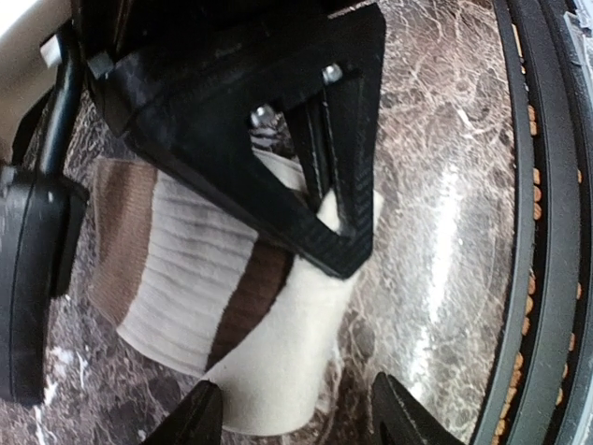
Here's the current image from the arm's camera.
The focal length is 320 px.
Operator: the surface at column 334, row 192 or the surface at column 337, row 66 nearer to camera
Reply in plain English.
Robot: For the surface at column 334, row 192 versus the surface at column 337, row 66, closer to the camera is the surface at column 337, row 66.
Operator: Is the surface at column 259, row 36 more remote from the camera than the surface at column 401, row 240? Yes or no?
Robot: No.
Operator: Tell me how far it is between the surface at column 401, row 240 and the surface at column 337, row 66. Reply in plain English.
Robot: As the crow flies, the surface at column 401, row 240 to the surface at column 337, row 66 is 0.076 m.
Operator: How far off is the surface at column 221, row 77 from whoever took this picture? Reply in plain English.
Robot: The surface at column 221, row 77 is at a depth of 0.049 m.
Operator: Measure the straight-line distance from the surface at column 389, row 136 to the surface at column 537, row 81. Reply in plain English.
Robot: The distance separating the surface at column 389, row 136 and the surface at column 537, row 81 is roughly 0.099 m.
Operator: From the camera, how far is the surface at column 537, row 81? Reply in plain English.
Robot: From the lens, the surface at column 537, row 81 is about 0.129 m away.
Operator: Compute the depth of the surface at column 389, row 136 in camera coordinates. Reply in plain English.
Robot: The range from the camera to the surface at column 389, row 136 is 0.132 m.
Operator: Between the surface at column 259, row 36 and the surface at column 221, row 77, how far is it? Reply in plain English.
Robot: Going straight from the surface at column 221, row 77 to the surface at column 259, row 36 covers 0.011 m.
